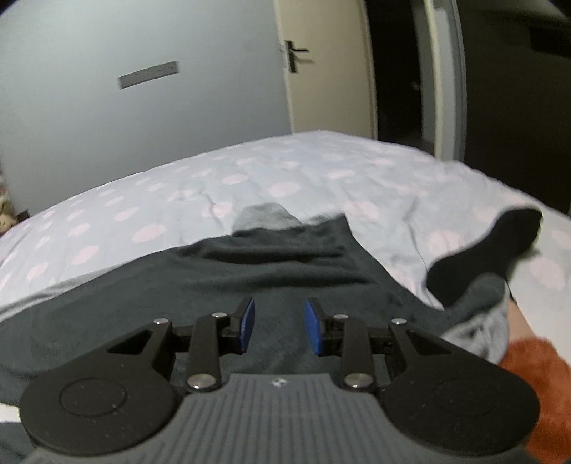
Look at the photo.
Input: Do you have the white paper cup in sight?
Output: nope
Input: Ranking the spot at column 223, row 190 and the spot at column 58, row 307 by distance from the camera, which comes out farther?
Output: The spot at column 223, row 190 is more distant.
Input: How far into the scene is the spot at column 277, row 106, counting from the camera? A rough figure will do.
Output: I'd say 74in.
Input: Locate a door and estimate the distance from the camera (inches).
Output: column 321, row 71, 72in
